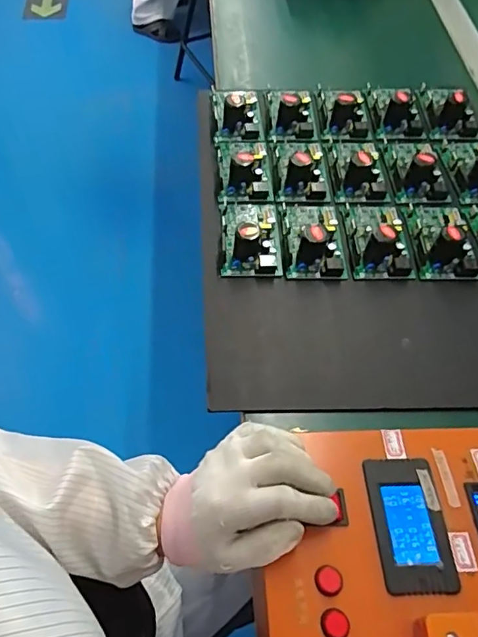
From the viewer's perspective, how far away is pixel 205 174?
0.70 m

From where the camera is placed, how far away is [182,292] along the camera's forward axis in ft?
8.15

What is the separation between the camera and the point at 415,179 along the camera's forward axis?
683mm

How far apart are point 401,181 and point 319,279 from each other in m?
0.20

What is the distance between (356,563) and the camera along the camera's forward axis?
0.35 m

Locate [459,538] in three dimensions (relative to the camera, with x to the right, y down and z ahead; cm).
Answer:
(15.2, 15.5, 36.8)

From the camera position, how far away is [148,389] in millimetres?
2644

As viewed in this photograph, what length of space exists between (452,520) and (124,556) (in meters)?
0.24

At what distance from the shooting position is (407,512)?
374 millimetres

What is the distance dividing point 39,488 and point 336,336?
13.30 inches

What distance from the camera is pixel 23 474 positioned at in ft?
1.26

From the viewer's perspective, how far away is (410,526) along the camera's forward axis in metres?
0.37

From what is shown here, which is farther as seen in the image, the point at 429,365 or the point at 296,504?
the point at 429,365

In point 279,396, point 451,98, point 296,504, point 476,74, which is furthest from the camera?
point 476,74

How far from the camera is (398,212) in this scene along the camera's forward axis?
663mm

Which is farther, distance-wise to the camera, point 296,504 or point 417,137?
point 417,137

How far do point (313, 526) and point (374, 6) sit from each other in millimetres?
977

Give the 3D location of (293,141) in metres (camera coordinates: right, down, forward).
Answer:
(0.071, -0.251, 0.733)

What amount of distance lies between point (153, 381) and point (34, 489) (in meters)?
2.32

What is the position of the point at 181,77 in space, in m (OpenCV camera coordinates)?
(-0.275, -1.058, 2.226)

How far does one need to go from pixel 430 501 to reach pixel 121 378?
2444mm

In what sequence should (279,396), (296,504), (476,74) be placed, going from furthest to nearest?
(476,74), (279,396), (296,504)

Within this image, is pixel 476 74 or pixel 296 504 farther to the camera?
pixel 476 74
